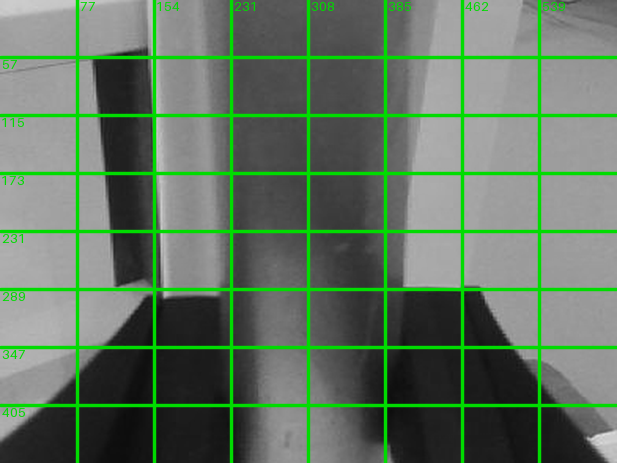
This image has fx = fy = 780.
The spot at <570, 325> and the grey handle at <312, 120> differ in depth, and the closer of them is the grey handle at <312, 120>.
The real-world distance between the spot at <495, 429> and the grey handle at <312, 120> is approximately 3.8 centimeters.
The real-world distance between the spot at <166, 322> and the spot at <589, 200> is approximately 194.0 centimeters.
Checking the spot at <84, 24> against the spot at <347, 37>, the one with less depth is the spot at <347, 37>.
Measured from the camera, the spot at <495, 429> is 8.5 centimeters away.
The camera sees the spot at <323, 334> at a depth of 9.6 centimeters.
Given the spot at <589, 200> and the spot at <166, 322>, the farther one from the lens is the spot at <589, 200>.
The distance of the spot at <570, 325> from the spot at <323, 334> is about 155.2 centimeters.
